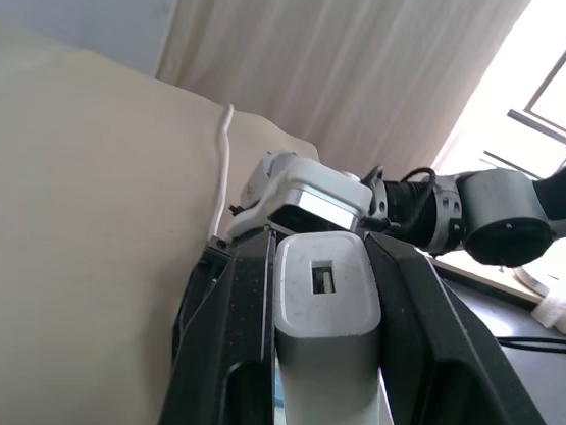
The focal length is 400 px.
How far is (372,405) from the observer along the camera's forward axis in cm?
8.7

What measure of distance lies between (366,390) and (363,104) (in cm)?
133.6

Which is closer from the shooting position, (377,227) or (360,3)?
(377,227)

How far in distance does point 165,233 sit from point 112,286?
0.247 feet

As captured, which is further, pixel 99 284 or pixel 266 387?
pixel 99 284

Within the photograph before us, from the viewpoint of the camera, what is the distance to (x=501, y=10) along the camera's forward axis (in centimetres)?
120.7

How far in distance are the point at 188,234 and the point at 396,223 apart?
16.8cm

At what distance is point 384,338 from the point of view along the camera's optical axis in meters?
0.08

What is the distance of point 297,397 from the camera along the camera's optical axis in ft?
0.28

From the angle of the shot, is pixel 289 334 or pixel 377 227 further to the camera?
pixel 377 227

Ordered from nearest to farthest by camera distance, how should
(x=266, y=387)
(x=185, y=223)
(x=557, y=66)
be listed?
(x=266, y=387) → (x=185, y=223) → (x=557, y=66)

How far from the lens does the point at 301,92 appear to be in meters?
1.35

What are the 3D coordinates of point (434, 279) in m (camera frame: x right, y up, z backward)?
(0.028, -0.013, -0.074)

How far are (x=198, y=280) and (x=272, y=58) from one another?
48.28 inches

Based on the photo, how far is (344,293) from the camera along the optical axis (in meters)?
0.08

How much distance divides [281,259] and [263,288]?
0.053ft

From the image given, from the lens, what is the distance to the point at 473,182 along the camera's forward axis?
1.092ft

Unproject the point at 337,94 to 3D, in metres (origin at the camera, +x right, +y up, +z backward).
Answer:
(0.180, 0.392, -1.341)

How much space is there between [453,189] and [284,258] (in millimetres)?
286

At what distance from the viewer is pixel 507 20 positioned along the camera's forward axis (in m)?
1.21

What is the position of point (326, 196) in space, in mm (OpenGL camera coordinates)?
(22, 8, -201)

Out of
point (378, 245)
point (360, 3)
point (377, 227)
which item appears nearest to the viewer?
point (378, 245)

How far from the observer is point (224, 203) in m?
0.39
